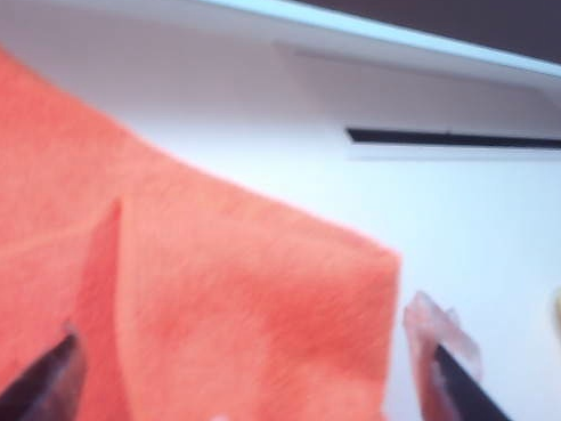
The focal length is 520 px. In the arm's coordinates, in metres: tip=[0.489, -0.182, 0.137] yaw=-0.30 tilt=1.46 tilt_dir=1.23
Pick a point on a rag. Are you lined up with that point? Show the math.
Rag: at (153, 297)
Where the gripper would land, going straight down: below the picture
Offset right in the picture: about -0.012 m
Offset up in the picture: about 0.060 m
Picture right, in the arm's axes = (cos(yaw), sin(yaw)) = (cos(-0.30), sin(-0.30)) = (0.955, -0.296)
Picture up, in the arm's axes = (-sin(yaw), cos(yaw)) = (0.296, 0.955)
Move = offset right * picture right + offset up * picture up = -0.012 * (0.955, -0.296) + 0.060 * (0.296, 0.955) = (0.006, 0.061) m
New position = tip + move = (0.489, -0.182) + (0.006, 0.061) = (0.495, -0.121) m
Distance to move = sqrt(0.006^2 + 0.061^2) = 0.061 m
Lined up (within 0.02 m)? 0.061 >= 0.02, so no
